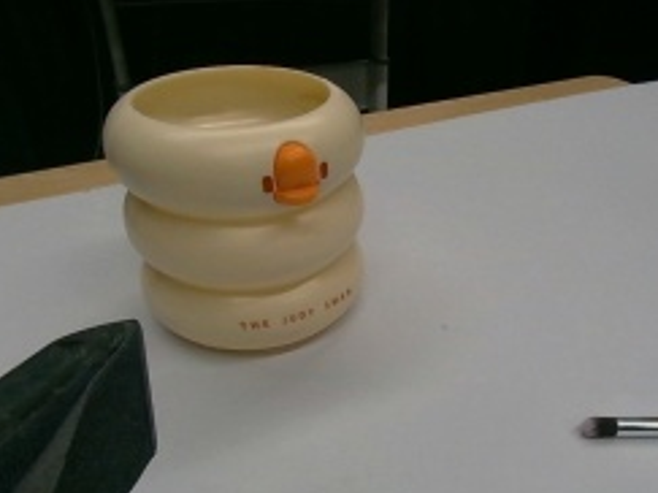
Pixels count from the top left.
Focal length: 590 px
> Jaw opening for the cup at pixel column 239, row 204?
9.7 cm.
